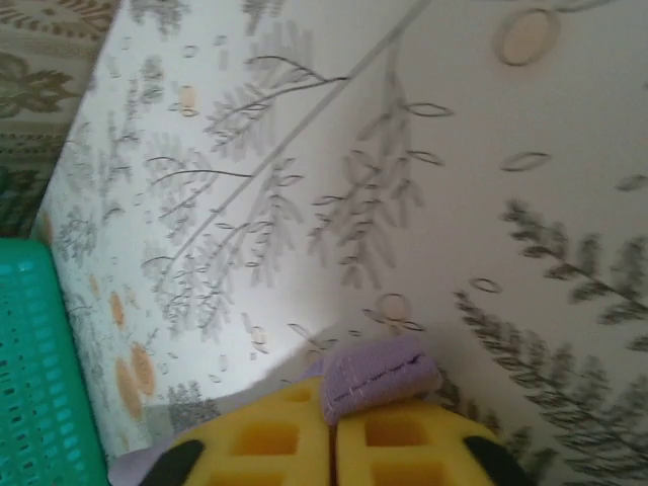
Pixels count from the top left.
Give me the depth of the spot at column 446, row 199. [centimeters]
Depth: 7.5 centimeters.

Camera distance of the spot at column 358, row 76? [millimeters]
Roughly 83 millimeters.

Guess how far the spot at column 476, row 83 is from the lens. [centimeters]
Depth: 6.7 centimeters.

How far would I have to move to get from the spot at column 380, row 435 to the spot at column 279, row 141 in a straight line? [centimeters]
They're about 7.3 centimeters apart.

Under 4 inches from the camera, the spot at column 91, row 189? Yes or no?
No

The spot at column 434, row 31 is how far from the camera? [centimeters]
Depth: 7.1 centimeters.

